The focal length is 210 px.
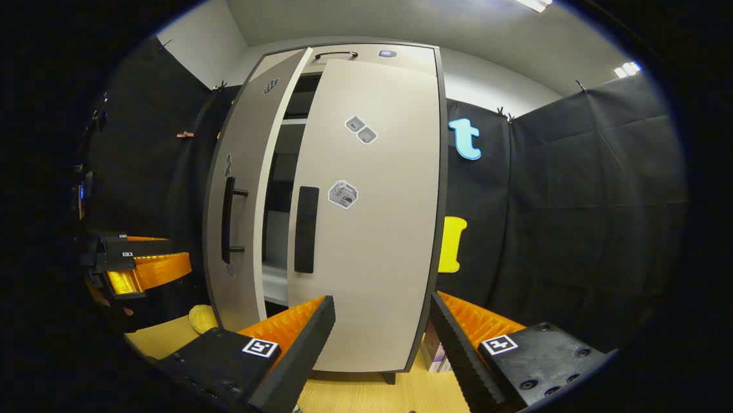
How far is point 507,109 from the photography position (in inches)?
43.46

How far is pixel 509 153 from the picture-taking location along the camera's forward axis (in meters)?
1.047

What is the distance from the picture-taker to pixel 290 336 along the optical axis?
3.40 inches

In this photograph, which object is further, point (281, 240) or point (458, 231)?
point (458, 231)

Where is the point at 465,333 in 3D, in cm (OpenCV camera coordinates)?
(5.0, 7.5, 7.9)

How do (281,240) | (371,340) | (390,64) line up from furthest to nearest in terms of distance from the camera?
(281,240)
(390,64)
(371,340)

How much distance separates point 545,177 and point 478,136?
49.1cm

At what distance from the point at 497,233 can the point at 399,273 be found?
98.1 centimetres

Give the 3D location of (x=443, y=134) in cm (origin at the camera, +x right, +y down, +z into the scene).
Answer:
(14.6, -15.7, 35.8)

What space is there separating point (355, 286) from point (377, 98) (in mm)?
399

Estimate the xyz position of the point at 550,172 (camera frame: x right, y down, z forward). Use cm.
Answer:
(94.0, -19.8, 74.0)

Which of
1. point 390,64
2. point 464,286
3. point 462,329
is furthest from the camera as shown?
point 464,286

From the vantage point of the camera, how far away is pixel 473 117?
1067mm

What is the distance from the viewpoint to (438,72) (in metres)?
0.382

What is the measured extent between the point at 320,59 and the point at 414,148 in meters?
0.392

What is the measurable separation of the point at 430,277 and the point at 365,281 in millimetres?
117

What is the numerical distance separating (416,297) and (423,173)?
254mm

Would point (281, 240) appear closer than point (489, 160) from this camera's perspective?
Yes

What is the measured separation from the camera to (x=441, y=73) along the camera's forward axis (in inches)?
15.02

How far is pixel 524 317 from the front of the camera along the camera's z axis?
0.723 meters

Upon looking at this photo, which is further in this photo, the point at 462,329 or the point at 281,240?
the point at 281,240

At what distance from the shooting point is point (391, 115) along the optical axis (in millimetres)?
355

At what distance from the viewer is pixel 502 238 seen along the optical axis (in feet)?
3.356
